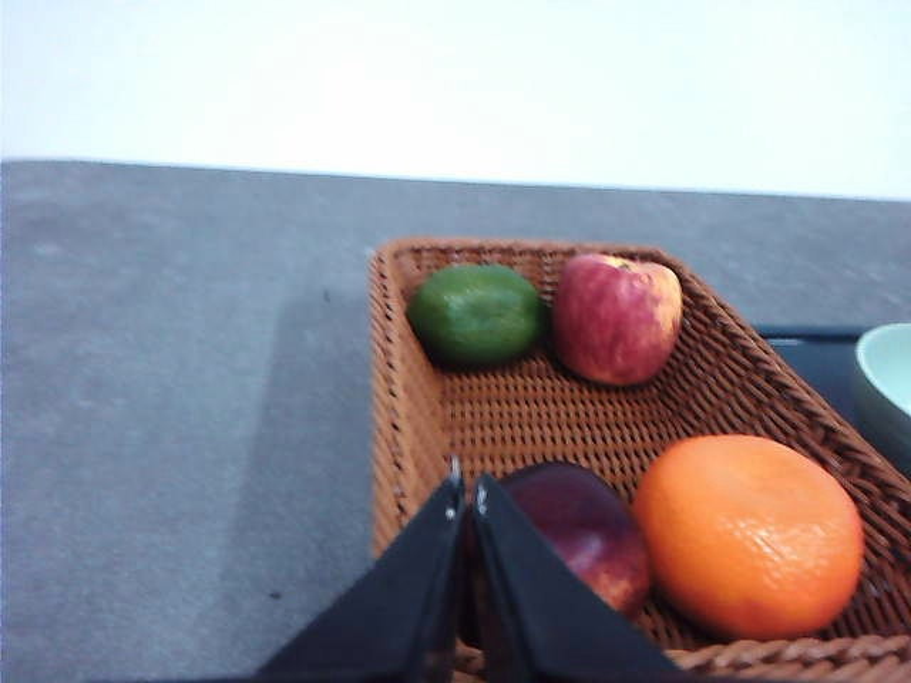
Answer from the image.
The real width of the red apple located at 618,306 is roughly 6.9 cm.
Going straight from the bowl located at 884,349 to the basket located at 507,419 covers 21.6 cm.
